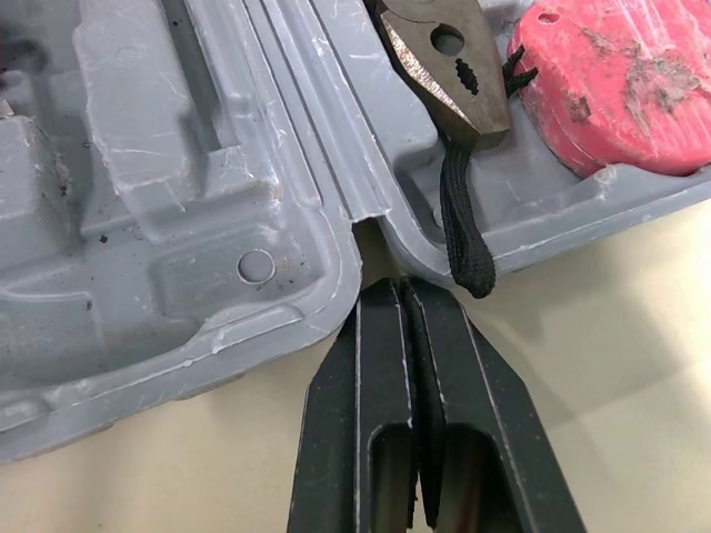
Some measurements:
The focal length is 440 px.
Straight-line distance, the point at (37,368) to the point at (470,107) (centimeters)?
10.9 cm
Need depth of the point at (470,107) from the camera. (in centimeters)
9.9 cm
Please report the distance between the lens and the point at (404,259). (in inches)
3.4 in
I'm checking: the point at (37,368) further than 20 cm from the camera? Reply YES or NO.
NO
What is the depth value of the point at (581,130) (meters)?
0.099 m
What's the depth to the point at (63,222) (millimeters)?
95 mm
